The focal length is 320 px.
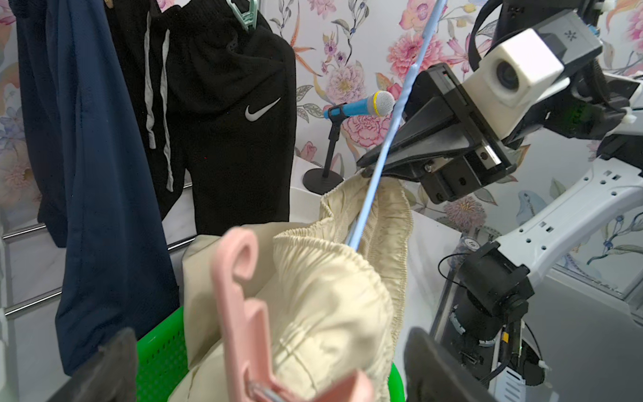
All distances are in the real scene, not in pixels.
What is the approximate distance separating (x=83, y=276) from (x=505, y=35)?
45.8 cm

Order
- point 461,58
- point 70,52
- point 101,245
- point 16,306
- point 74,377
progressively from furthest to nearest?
1. point 461,58
2. point 16,306
3. point 101,245
4. point 70,52
5. point 74,377

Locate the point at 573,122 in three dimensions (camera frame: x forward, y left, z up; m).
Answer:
(0.327, -0.228, 0.070)

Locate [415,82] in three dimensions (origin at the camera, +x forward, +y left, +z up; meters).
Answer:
(0.278, -0.078, 0.096)

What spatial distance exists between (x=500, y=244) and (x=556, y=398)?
0.712 ft

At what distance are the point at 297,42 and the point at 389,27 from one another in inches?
10.47

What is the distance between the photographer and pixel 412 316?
0.604m

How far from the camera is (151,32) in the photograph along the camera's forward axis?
427 mm

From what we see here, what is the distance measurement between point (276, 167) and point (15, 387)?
15.95 inches

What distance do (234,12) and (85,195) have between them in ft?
0.879

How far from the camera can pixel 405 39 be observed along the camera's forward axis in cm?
76.3

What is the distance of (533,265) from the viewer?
50.9cm

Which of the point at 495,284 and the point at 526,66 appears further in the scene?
the point at 495,284

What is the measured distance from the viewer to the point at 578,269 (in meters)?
0.787

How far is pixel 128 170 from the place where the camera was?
31.7cm

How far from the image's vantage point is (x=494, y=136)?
26.6cm

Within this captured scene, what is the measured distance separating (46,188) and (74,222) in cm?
35.8

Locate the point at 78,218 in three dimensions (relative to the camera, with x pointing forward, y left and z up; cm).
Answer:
(28.7, 24.2, -1.7)

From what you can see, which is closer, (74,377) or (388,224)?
(74,377)

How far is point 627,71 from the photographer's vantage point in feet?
2.059

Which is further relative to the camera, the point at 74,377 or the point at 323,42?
the point at 323,42

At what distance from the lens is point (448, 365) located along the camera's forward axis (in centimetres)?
8.6

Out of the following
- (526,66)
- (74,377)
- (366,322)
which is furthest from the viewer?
(526,66)
